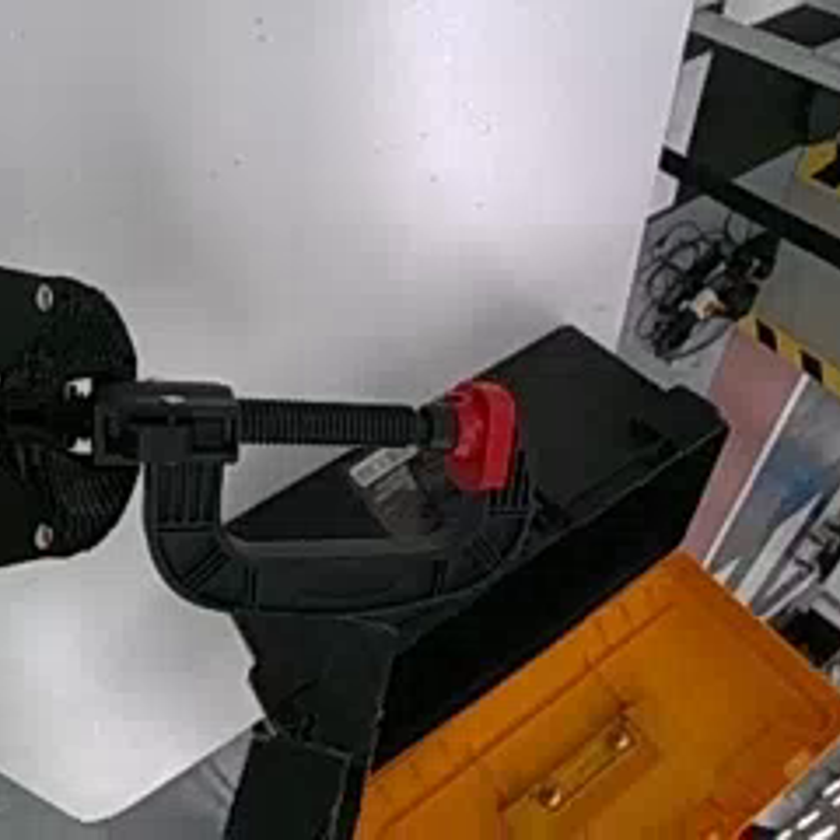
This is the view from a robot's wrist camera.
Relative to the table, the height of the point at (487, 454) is 21.1 cm.
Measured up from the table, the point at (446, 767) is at 16.4 cm.
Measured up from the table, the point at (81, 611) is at 0.0 cm.
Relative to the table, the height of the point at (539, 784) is 21.3 cm.
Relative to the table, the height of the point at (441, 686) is 12.0 cm.
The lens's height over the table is 30.8 cm.
